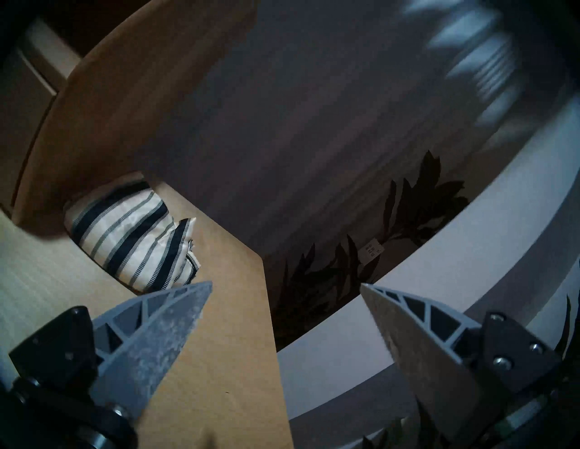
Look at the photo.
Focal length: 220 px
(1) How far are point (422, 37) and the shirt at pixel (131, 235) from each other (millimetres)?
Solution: About 1514 millimetres, straight-line.
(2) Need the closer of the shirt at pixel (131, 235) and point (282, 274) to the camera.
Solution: Pretty sure it's the shirt at pixel (131, 235).
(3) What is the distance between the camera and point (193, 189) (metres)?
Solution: 1.018 metres, roughly.
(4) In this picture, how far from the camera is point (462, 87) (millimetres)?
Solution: Depth: 1067 millimetres.
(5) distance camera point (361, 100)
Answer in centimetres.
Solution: It's 102.1 centimetres away.
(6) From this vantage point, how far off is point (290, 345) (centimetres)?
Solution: Looks like 66.8 centimetres.
